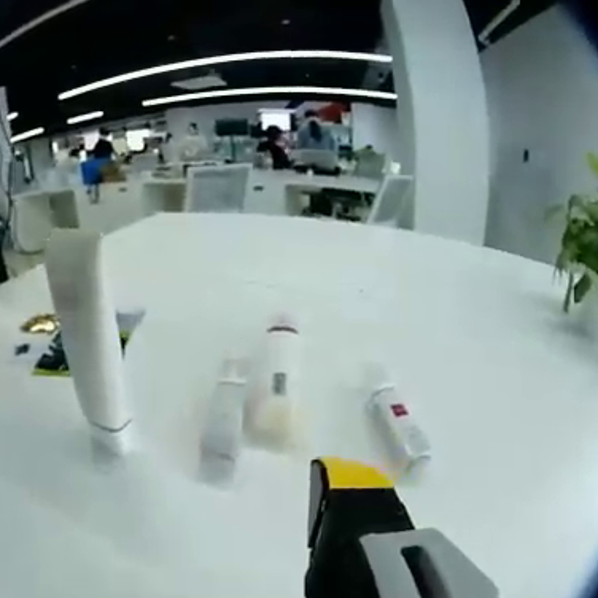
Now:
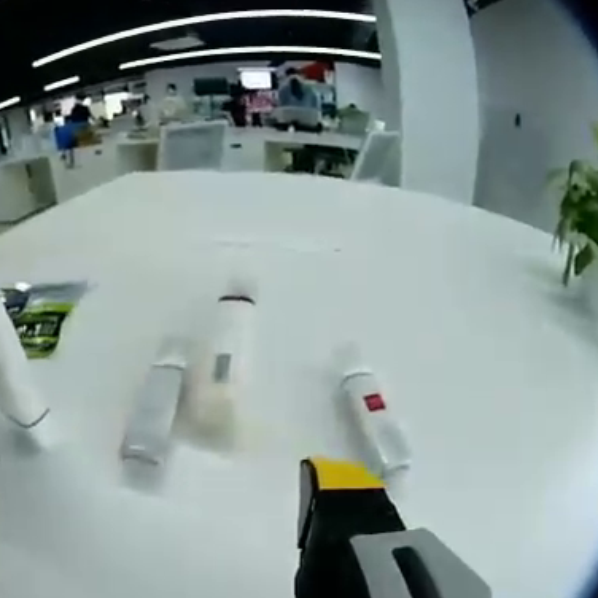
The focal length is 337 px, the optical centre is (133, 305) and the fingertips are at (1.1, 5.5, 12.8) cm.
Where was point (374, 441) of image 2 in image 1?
[400, 439]
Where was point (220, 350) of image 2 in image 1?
[276, 370]
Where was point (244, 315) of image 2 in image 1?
[291, 343]
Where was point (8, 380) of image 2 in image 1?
[107, 386]
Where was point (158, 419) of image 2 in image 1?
[230, 425]
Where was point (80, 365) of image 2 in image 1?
[147, 383]
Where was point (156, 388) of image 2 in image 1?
[225, 400]
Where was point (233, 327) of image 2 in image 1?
[284, 352]
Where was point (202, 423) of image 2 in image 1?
[267, 429]
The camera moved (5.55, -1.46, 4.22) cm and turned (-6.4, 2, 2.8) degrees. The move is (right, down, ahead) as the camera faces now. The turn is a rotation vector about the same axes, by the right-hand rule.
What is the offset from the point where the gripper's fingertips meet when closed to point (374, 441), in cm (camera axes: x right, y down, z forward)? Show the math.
Same point in image 1: (400, 439)
Lens distortion: too large to triangulate
Estimated depth ~ 16.0 cm
Right of the camera ~ 15.3 cm
Down from the camera ~ 8.6 cm
Offset = (right, down, depth) - fingertips = (15.3, 8.6, 16.0) - (1.1, 5.5, 12.8) = (14.2, 3.1, 3.2) cm
Is that point where the fingertips would close? no
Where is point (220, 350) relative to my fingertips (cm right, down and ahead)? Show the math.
Same point in image 1: (276, 370)
Lens distortion: too large to triangulate
Estimated depth ~ 24.4 cm
Right of the camera ~ 6.5 cm
Down from the camera ~ 3.3 cm
Offset = (right, down, depth) - fingertips = (6.5, 3.3, 24.4) - (1.1, 5.5, 12.8) = (5.4, -2.2, 11.6) cm
Is that point where the fingertips would close? no
